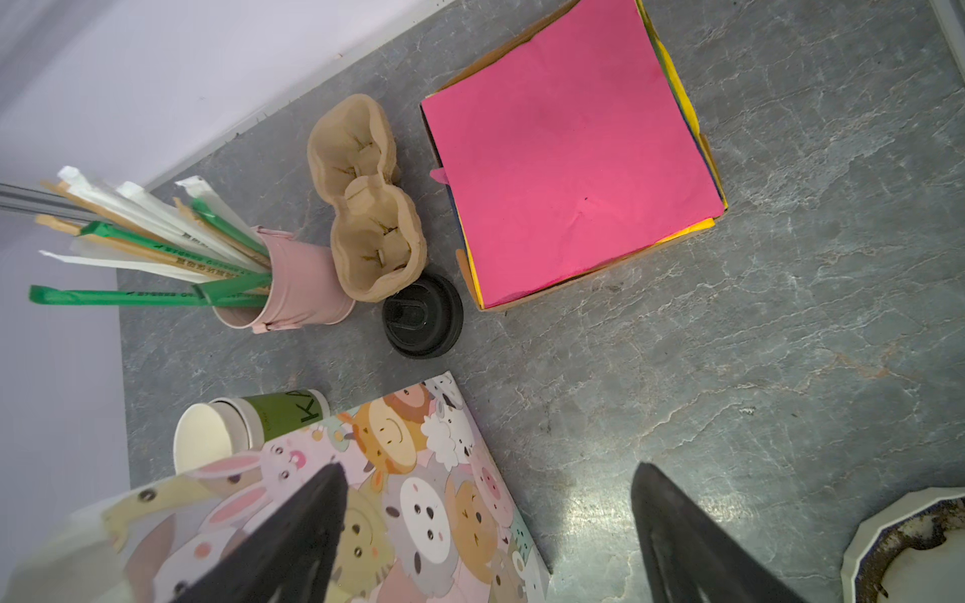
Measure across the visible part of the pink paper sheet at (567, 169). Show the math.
Physical span ≈ 19.4 cm
Edge pixels: (516, 48), (606, 261)
Span in pixels = √((606 − 516)² + (261 − 48)²) = 231 px
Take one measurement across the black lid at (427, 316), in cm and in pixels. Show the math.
Physical span ≈ 8.6 cm
Edge pixels: (390, 343), (458, 296)
Span in pixels = √((458 − 390)² + (343 − 296)²) = 83 px
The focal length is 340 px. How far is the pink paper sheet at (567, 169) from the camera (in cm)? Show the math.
Depth = focal length × physical span / span in pixels = 340 × 19.4 / 231 = 28.6 cm
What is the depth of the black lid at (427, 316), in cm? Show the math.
Depth = focal length × physical span / span in pixels = 340 × 8.6 / 83 = 35.2 cm
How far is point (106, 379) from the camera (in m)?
0.623
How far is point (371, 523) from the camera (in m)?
0.190
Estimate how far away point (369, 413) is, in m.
0.242
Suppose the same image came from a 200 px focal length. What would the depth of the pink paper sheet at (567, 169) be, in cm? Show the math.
Depth = focal length × physical span / span in pixels = 200 × 19.4 / 231 = 16.8 cm
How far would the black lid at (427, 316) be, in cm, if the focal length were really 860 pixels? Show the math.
Depth = focal length × physical span / span in pixels = 860 × 8.6 / 83 = 89.1 cm
